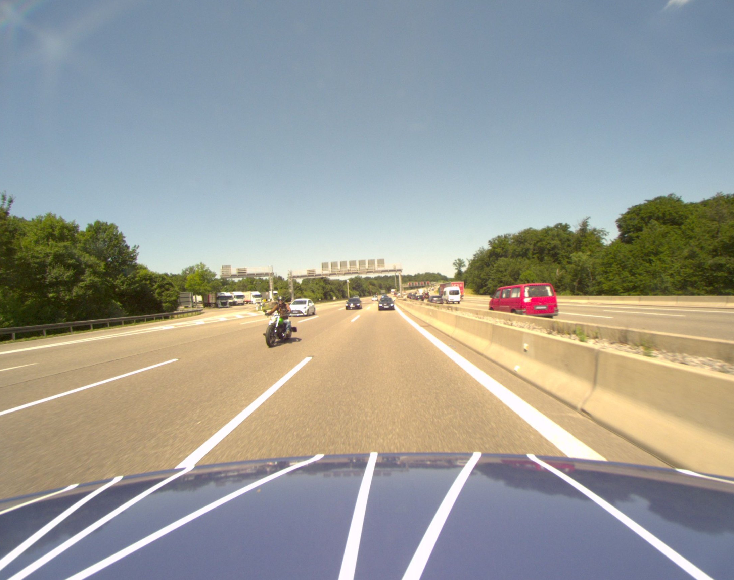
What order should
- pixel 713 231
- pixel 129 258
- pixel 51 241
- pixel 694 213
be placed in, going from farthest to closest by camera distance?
pixel 694 213
pixel 713 231
pixel 129 258
pixel 51 241

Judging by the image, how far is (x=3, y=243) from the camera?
22408mm

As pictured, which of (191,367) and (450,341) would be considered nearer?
(191,367)

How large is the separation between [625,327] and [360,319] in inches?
588

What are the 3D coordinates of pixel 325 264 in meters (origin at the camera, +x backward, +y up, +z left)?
(-63.74, 5.21, 8.61)

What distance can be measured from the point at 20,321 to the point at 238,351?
25790 millimetres

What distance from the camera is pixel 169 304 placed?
43246mm

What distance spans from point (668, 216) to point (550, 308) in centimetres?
9316

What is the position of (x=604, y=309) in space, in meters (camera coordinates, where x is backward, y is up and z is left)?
(-10.99, -0.72, -8.71)

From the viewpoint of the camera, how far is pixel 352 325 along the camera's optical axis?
17.5 metres

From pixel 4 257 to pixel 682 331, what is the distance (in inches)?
1546

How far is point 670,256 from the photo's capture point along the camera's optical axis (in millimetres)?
59309

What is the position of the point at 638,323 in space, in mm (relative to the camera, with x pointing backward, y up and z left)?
(-14068, -1572, -12821)

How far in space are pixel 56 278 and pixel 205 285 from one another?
46978 mm

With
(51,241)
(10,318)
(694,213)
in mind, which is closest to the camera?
(10,318)

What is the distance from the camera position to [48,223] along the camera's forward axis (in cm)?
3013

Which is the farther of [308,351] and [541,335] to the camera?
[308,351]

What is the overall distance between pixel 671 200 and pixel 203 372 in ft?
368

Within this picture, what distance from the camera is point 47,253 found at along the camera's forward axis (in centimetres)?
2741

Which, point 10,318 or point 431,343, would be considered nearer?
point 431,343

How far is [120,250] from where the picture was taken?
3584 cm

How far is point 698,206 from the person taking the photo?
74309 mm

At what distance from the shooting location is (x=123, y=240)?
36.2 meters
